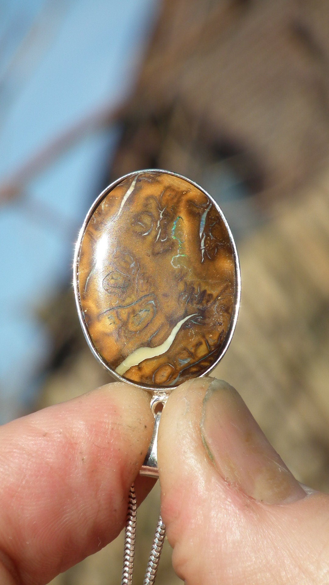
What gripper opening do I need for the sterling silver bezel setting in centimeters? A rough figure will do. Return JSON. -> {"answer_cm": 2}
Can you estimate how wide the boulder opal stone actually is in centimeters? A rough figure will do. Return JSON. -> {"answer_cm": 2}
